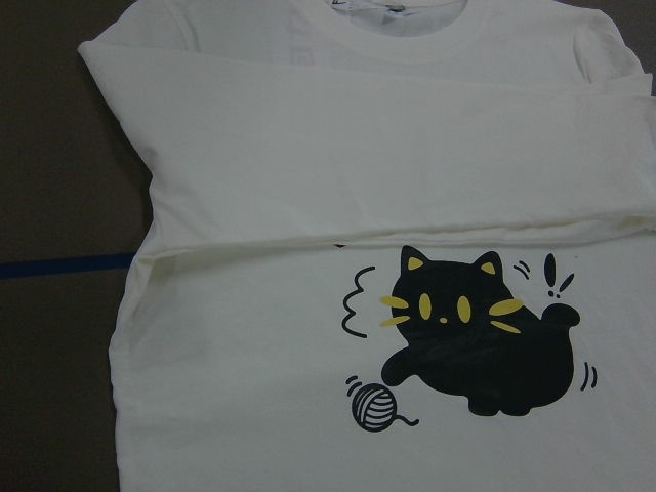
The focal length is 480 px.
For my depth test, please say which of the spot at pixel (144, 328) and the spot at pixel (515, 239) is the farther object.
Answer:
the spot at pixel (515, 239)
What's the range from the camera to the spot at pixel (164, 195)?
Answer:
32.7 centimeters
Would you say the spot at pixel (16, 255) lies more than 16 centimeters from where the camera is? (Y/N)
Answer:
Y
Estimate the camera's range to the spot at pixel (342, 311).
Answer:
33.0 centimeters
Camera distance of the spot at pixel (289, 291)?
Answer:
32.5 centimeters
